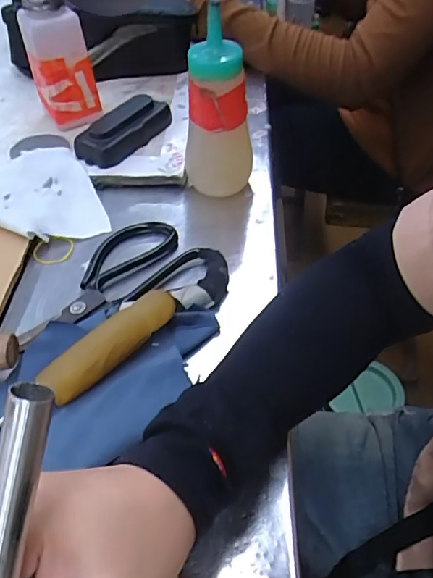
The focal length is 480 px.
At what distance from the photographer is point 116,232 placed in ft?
1.435

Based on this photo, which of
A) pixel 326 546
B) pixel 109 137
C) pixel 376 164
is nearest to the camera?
pixel 326 546

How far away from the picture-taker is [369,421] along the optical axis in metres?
0.497

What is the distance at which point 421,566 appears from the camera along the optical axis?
352 mm

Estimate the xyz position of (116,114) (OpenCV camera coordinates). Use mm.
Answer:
(-103, -178, 508)

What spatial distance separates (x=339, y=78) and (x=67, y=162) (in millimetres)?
373

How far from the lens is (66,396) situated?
12.30 inches

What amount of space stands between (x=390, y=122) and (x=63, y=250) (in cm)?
53.3

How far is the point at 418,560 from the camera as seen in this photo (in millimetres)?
356

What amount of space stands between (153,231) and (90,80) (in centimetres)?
19.4

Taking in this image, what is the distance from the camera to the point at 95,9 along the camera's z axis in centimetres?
60.8

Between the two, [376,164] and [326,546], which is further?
[376,164]

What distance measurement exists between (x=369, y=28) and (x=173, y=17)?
0.238m

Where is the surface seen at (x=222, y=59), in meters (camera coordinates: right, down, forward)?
(0.005, -0.180, 0.393)

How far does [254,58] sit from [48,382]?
49.3cm

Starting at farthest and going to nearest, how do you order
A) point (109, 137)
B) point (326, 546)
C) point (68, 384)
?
1. point (109, 137)
2. point (326, 546)
3. point (68, 384)

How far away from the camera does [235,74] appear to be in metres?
0.407

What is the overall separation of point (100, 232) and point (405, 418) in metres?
0.353

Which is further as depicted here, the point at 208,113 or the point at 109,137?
the point at 109,137

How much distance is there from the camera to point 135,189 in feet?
1.597

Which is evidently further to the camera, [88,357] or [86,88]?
[86,88]

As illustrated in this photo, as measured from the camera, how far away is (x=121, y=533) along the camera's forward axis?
0.556 ft

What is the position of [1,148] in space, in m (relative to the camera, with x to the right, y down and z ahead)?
(-0.224, -0.146, 0.514)
